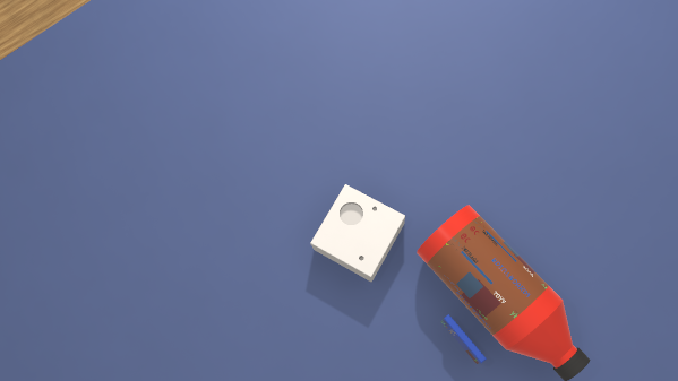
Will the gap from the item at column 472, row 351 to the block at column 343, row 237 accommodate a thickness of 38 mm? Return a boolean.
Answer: true
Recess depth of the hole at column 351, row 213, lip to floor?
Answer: 6 mm
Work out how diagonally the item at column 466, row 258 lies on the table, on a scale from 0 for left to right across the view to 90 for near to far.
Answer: 50°
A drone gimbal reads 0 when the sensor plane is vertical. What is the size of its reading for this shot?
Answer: 72°
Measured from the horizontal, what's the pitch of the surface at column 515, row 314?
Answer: 23°
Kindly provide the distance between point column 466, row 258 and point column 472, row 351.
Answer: 88 mm
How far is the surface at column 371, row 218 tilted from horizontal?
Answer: 0°
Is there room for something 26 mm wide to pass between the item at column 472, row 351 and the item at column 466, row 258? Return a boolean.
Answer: false
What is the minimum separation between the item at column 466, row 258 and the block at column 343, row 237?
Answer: 27 mm
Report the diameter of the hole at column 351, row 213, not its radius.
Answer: 24 mm
